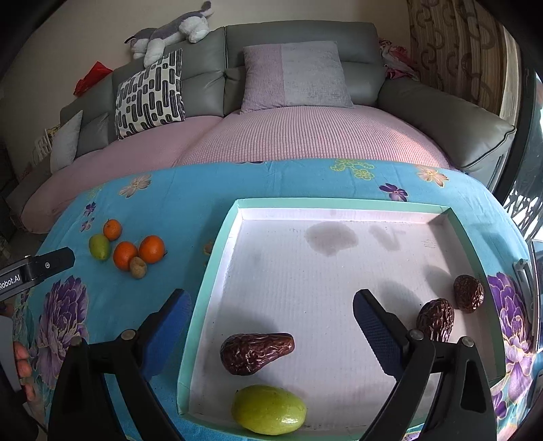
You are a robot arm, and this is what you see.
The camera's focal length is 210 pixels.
Estimate the distance from the camera to the spot at (133, 193). 358 millimeters
how far away is the spot at (427, 168) from the camera in this shot 328 millimeters
Identify whichever of the spot at (373, 137) and the spot at (350, 388) lies farther from the camera. the spot at (373, 137)
Is the distance from the camera to the spot at (309, 275) greater than the distance to the spot at (290, 130)? no
Tell me the distance from the camera to the spot at (188, 98). 763 millimeters
how far the spot at (350, 388) from the spot at (373, 137) 493 millimeters
